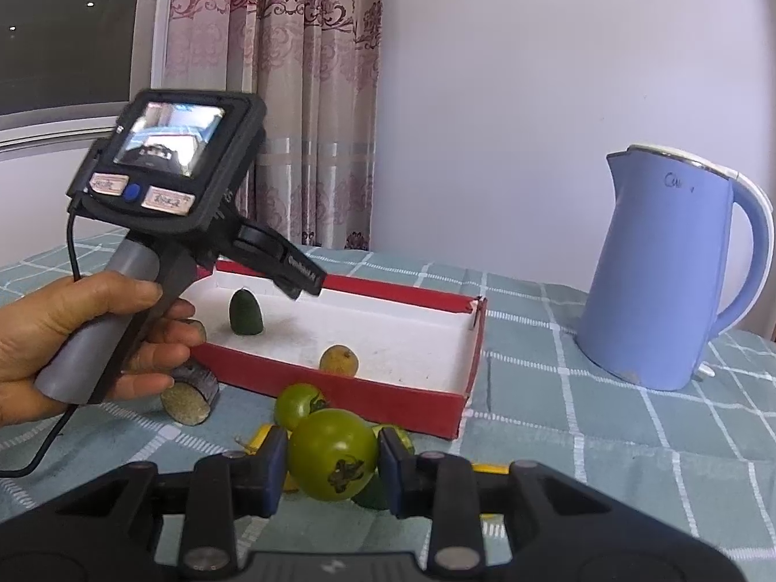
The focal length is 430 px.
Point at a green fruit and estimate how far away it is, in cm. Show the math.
Pixel: (331, 448)
Edge pixels: (332, 409), (332, 501)
Size in pixels = 501 - 409 = 92 px
Actual size ≈ 3.0 cm
Distance from the camera = focal length × actual size / size in pixels = 430 × 3.0 / 92 = 14.0 cm
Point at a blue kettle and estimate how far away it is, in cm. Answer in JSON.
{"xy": [650, 318], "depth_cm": 32.4}
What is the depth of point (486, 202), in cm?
116.4
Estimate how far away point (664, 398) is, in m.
0.32
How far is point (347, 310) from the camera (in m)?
0.46
